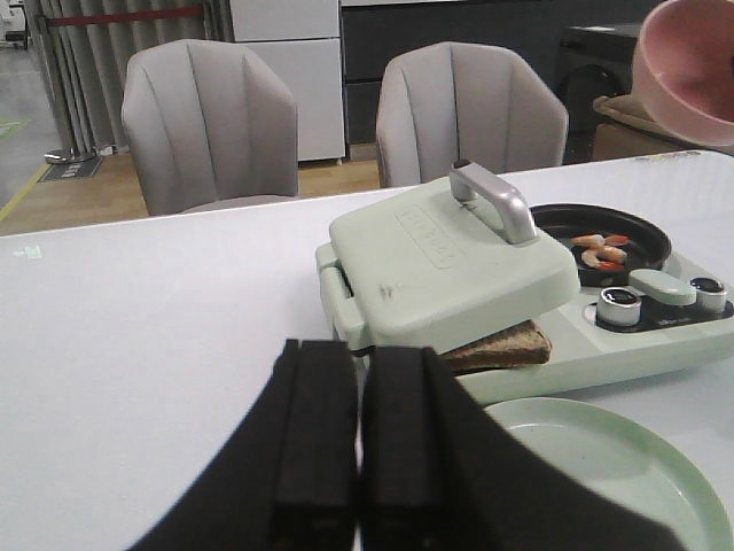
Prompt: What is the depth value of the spot at 233,460, in cm? Just the number.
Response: 7.5

Prompt: Estimate the distance between the camera and the spot at 436,113. I need it in cm. Just the number.
Response: 141.5

Prompt: Say the depth of the spot at 248,52. I need it in cm. Just the number.
Response: 167.9

Prompt: Which has the larger depth value, the spot at 397,517 or the spot at 213,115?
Response: spot at 213,115

